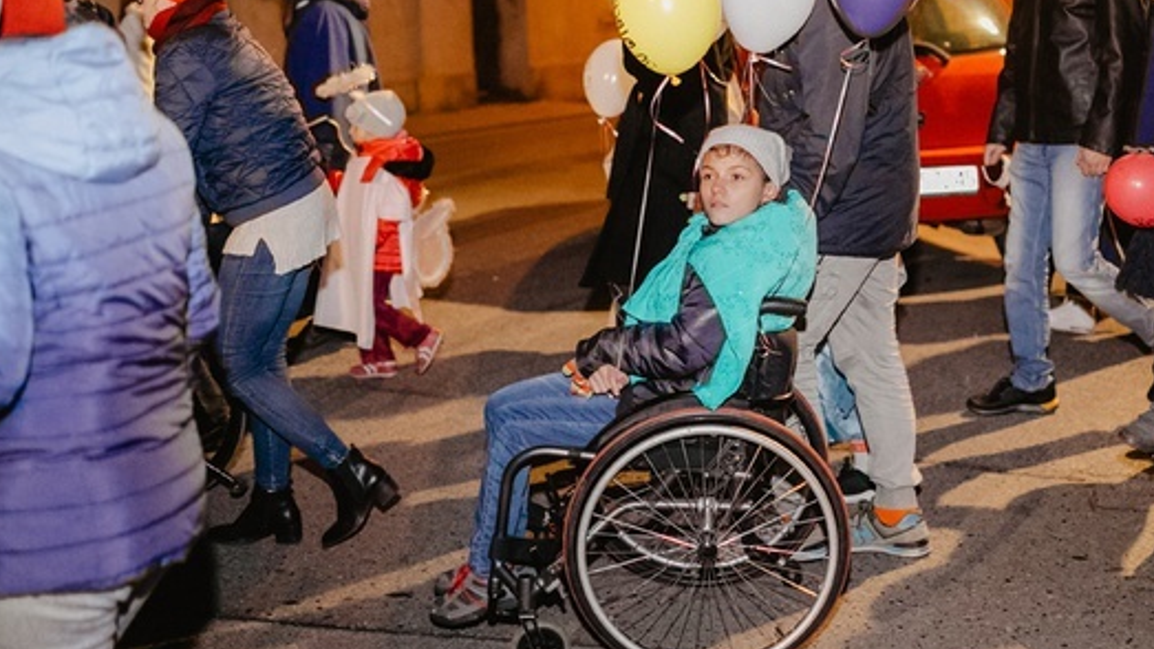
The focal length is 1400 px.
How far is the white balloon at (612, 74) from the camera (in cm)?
537.1
